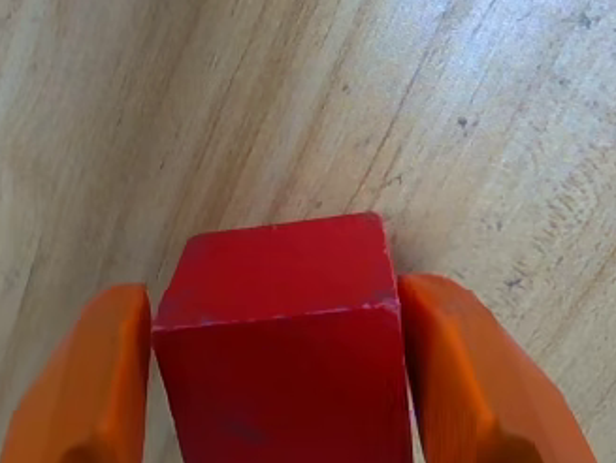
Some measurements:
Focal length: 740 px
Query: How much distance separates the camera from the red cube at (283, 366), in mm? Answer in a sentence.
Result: From the lens, the red cube at (283, 366) is about 120 mm away.
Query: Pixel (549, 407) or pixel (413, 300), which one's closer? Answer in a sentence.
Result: For pixel (413, 300) versus pixel (549, 407), closer to the camera is pixel (549, 407).
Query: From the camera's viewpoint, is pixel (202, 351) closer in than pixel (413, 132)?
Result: Yes
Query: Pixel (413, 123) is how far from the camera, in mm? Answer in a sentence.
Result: In camera coordinates, pixel (413, 123) has a depth of 146 mm.
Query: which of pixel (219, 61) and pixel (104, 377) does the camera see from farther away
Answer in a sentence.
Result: Of pixel (219, 61) and pixel (104, 377), the one sitting further away is pixel (219, 61).
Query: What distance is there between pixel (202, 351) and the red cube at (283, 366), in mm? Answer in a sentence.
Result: Going straight from pixel (202, 351) to the red cube at (283, 366) covers 13 mm.
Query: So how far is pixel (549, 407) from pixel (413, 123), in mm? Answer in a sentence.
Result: The 3D distance between pixel (549, 407) and pixel (413, 123) comes to 62 mm.
